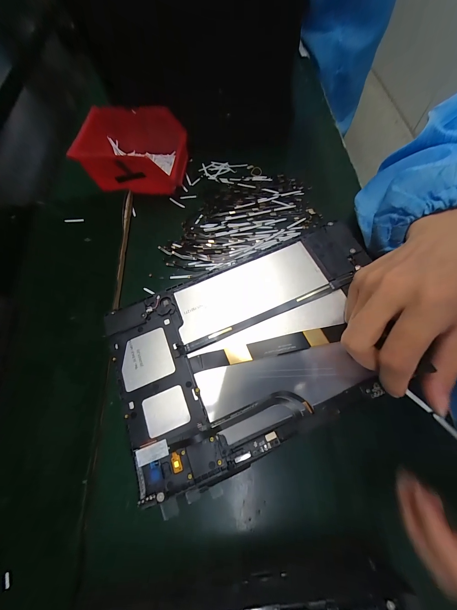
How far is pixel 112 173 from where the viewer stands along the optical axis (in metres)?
0.337

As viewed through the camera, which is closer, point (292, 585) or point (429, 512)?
point (429, 512)

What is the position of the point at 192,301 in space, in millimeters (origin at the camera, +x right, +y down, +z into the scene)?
(-33, -3, 209)

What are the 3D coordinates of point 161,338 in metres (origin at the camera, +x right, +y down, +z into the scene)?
(-0.057, 0.029, 0.196)

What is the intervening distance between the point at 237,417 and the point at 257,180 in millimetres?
342

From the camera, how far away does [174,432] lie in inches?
6.55

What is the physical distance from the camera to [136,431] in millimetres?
167

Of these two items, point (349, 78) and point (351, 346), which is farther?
point (349, 78)

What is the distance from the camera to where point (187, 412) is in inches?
6.70

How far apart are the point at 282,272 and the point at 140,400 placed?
0.160 meters

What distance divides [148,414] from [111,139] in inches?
17.31

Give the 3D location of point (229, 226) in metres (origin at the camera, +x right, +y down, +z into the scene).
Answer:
(0.001, -0.113, 0.331)

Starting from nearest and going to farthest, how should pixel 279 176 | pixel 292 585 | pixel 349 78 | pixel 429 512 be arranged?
1. pixel 429 512
2. pixel 292 585
3. pixel 279 176
4. pixel 349 78

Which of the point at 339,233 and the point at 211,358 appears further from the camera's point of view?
the point at 339,233

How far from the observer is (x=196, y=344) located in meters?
0.187

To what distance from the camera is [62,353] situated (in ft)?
0.891

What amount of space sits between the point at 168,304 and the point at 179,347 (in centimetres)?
4.2

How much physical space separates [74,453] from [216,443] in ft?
0.546

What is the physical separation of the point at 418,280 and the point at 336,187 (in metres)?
0.314

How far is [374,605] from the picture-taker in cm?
14.4

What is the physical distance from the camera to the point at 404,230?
18.9 cm

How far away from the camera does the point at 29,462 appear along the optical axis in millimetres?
229

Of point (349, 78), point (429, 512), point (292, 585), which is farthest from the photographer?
point (349, 78)
